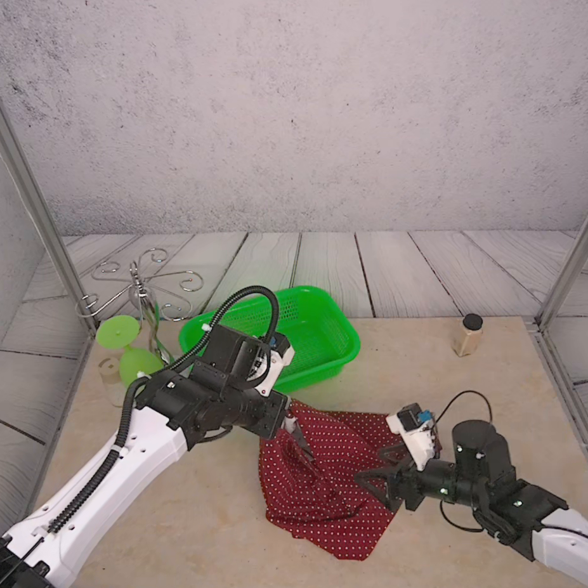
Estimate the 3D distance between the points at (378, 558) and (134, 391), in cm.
56.1
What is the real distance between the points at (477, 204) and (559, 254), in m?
0.259
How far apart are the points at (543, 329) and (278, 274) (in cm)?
72.0
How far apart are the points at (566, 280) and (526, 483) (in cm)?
70.3
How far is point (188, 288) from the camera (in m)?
0.922
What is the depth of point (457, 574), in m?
0.839
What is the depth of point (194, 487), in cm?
94.9
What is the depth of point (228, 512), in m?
0.915
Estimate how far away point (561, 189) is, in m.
1.003
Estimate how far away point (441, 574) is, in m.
0.841
